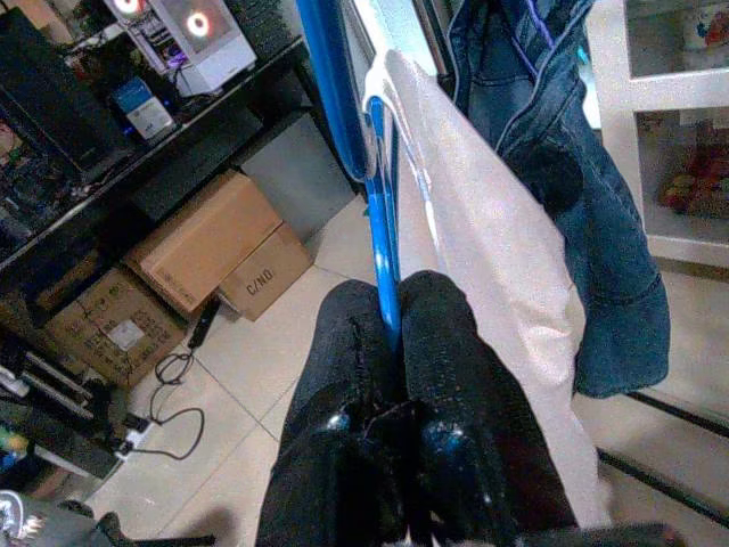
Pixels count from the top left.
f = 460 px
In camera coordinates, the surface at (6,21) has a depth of 111.1 cm.
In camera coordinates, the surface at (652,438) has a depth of 89.1 cm.
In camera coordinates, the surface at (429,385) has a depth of 6.3 cm.
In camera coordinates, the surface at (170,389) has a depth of 166.5 cm.
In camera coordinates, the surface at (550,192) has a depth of 44.4 cm.
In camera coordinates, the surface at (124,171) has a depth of 131.7 cm.
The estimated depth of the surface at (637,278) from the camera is 47.4 cm.
